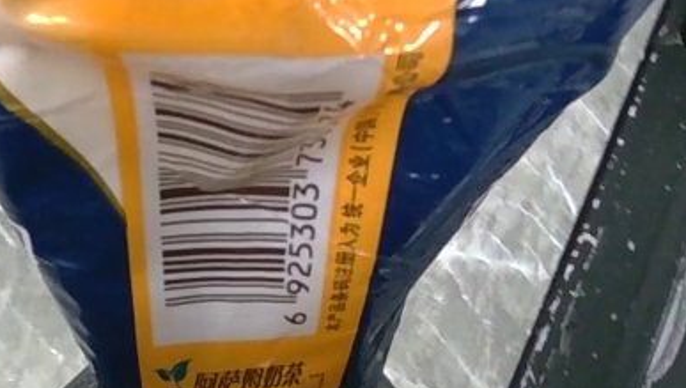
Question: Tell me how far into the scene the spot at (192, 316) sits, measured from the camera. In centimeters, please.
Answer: 7.5

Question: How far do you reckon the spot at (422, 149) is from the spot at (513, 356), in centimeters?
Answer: 35.0

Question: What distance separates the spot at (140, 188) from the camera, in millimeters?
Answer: 63

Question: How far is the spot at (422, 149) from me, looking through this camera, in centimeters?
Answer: 6.8

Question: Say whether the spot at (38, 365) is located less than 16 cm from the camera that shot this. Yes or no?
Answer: No.

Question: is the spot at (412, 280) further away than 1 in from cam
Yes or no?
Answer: Yes.

